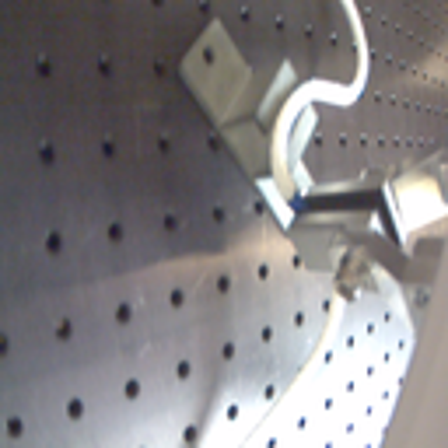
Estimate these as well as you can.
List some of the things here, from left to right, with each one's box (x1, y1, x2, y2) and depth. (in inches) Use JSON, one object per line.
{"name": "metal bracket", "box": [178, 21, 318, 182], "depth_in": 6.1}
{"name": "white cable", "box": [270, 0, 371, 203], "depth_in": 6.2}

